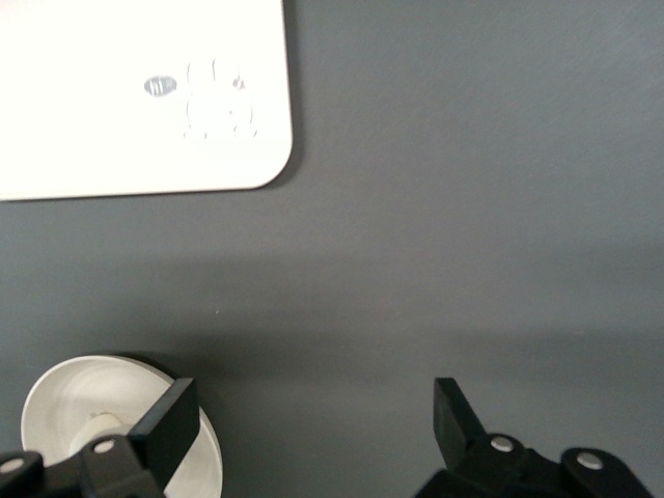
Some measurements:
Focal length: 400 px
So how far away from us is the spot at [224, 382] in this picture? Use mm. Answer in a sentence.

In camera coordinates, the spot at [224, 382] has a depth of 354 millimetres.

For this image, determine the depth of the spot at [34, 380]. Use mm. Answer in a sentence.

The spot at [34, 380] sits 389 millimetres from the camera.

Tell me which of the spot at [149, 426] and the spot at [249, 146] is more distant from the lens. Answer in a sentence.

Between the spot at [149, 426] and the spot at [249, 146], the greater distance from the camera belongs to the spot at [249, 146].

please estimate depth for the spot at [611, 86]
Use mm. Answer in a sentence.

From the lens, the spot at [611, 86] is about 257 millimetres away.

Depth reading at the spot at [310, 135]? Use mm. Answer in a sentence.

Measured from the camera, the spot at [310, 135] is 296 millimetres away.

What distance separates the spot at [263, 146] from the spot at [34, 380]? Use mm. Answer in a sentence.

The straight-line distance between the spot at [263, 146] and the spot at [34, 380] is 328 millimetres.

